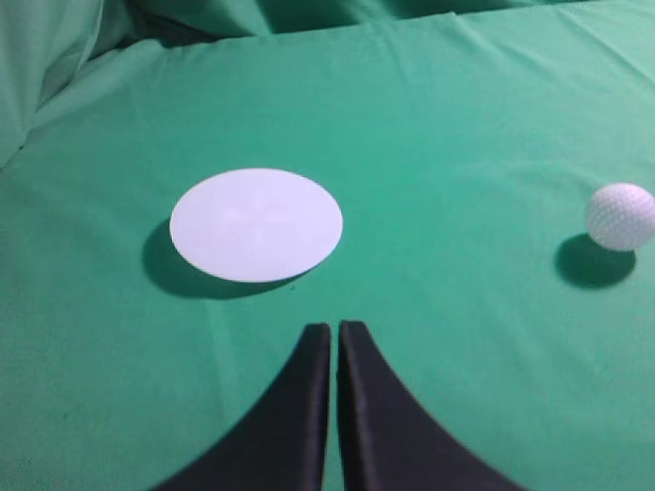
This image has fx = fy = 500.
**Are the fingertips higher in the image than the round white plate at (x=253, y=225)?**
no

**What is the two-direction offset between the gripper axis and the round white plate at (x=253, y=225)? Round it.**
left by 6 cm / down by 5 cm

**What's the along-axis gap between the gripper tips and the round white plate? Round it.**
23 cm

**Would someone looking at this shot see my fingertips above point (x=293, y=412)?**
yes

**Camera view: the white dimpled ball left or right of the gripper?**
right

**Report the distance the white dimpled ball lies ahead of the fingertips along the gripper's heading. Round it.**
17 cm

